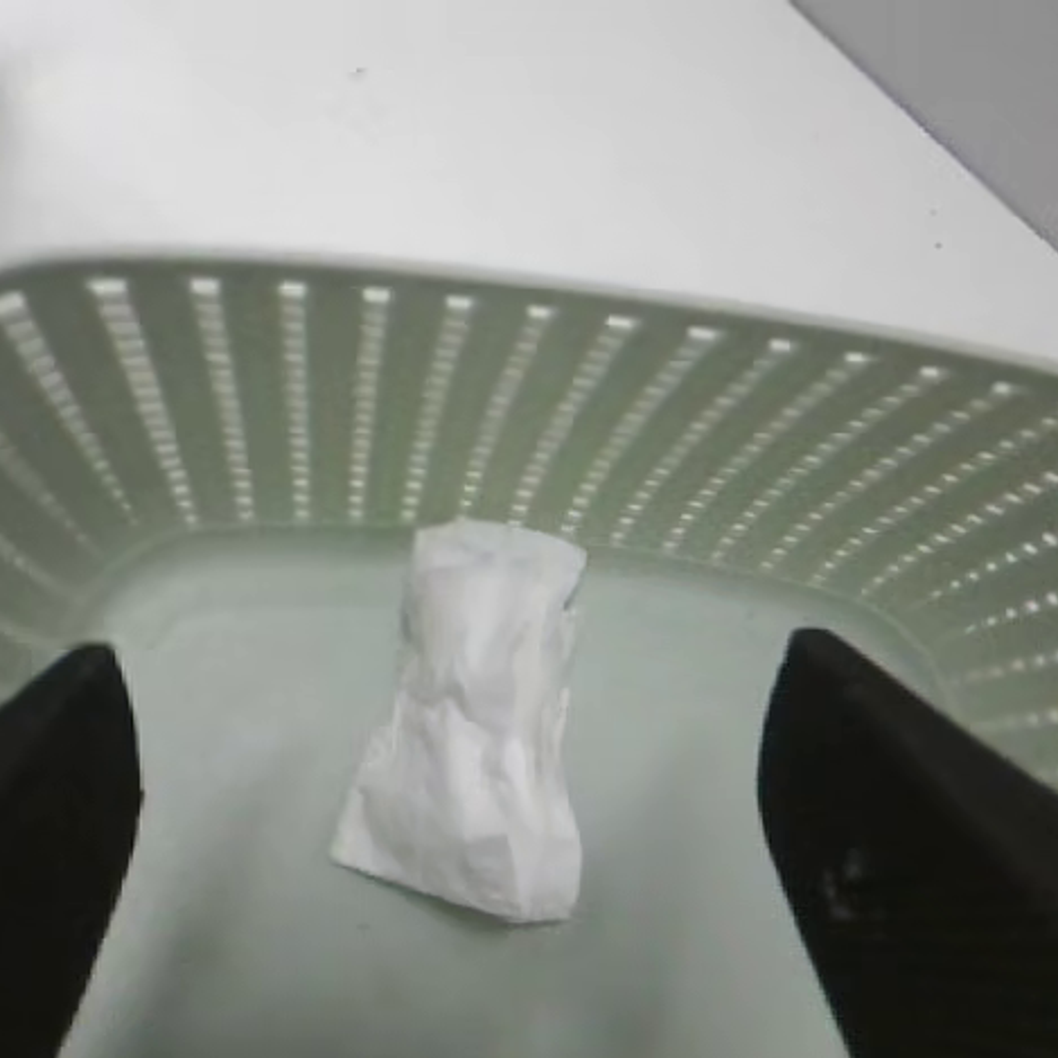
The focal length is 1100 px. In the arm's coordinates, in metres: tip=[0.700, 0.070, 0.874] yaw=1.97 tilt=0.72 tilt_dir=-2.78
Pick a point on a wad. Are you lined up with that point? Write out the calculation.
Wad: at (445, 675)
Spot straight below the gripper: (436, 770)
Offset right in the picture ≈ 0.003 m
Offset up in the picture ≈ 0.016 m
Picture right, in the arm's axes = (cos(yaw), sin(yaw)) = (cos(1.97), sin(1.97)) = (-0.389, 0.921)
Picture up, in the arm's axes = (-sin(yaw), cos(yaw)) = (-0.921, -0.389)
Move = offset right × picture right + offset up × picture up = 0.003 × (-0.389, 0.921) + 0.016 × (-0.921, -0.389) = (-0.016, -0.003) m
New position = tip + move = (0.700, 0.070) + (-0.016, -0.003) = (0.684, 0.067) m
Length of the move = √((-0.016)² + (-0.003)²) = 0.016 m
Lined up (within 0.02 m)? 0.016 < 0.02, so yes
